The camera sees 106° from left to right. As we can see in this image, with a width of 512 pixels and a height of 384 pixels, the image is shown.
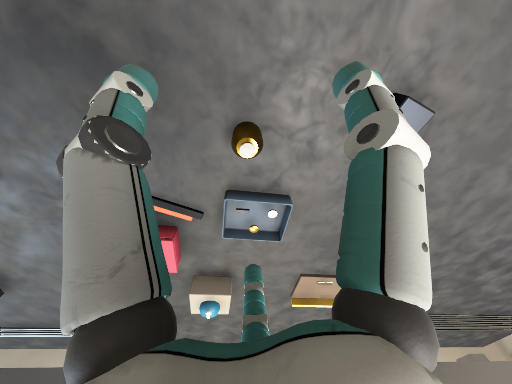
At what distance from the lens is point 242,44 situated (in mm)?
210

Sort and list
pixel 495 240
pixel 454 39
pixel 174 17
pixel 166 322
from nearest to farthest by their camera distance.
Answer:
pixel 166 322
pixel 174 17
pixel 454 39
pixel 495 240

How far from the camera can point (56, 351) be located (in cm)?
116.6

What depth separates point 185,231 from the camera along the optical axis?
0.368 m

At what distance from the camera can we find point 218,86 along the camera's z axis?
231 millimetres

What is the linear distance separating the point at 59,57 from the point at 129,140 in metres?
0.263

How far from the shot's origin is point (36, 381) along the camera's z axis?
61.7 cm

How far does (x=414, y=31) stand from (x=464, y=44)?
64mm

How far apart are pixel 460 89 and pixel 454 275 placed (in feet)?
1.641

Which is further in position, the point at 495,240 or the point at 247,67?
the point at 495,240

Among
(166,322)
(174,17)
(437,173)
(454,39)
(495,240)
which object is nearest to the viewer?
(166,322)

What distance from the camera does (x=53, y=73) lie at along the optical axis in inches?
8.54

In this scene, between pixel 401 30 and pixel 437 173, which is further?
pixel 437 173

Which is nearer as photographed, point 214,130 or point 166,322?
point 166,322

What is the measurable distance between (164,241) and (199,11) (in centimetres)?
30.7

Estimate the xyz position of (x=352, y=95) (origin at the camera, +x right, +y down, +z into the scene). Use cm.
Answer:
(3.8, -3.8, 7.7)

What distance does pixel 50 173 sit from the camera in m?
0.287

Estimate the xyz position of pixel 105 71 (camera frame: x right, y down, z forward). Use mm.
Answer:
(-169, -135, 218)

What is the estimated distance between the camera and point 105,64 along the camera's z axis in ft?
0.703

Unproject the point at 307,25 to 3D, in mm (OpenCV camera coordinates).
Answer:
(54, -174, 203)

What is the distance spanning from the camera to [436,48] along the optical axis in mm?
219

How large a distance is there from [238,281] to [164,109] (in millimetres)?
402

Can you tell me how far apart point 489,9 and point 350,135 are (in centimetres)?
30.2
